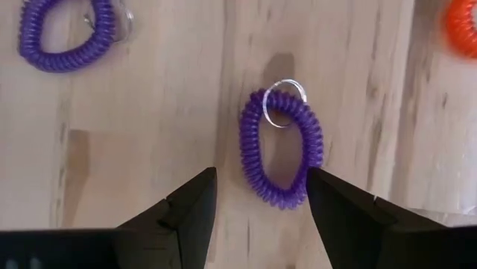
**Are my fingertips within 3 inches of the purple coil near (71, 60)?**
no

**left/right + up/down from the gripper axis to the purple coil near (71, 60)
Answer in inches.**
left 4.0 inches, up 1.9 inches

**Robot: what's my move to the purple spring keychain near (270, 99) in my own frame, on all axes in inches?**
right 0.2 inches, up 1.2 inches, forward 1.0 inches

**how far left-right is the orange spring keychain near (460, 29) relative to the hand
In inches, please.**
right 3.9 inches

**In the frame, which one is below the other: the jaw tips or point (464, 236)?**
point (464, 236)

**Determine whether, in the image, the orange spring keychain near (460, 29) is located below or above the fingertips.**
above

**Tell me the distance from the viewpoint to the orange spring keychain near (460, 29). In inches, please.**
4.7 inches

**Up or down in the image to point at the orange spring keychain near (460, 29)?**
up

